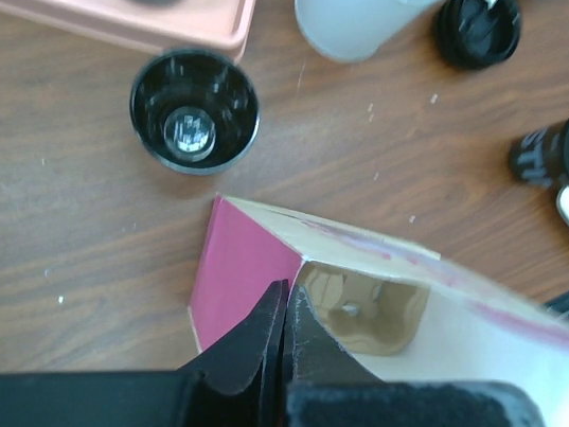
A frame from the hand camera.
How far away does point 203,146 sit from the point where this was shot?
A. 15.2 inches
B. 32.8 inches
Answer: A
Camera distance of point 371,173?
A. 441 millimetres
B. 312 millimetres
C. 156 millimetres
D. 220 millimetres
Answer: A
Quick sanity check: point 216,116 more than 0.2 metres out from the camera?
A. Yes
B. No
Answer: A
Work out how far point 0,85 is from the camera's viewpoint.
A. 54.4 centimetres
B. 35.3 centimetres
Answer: B
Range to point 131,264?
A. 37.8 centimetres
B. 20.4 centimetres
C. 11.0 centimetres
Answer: A
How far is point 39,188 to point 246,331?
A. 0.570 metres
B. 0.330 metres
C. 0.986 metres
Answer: B
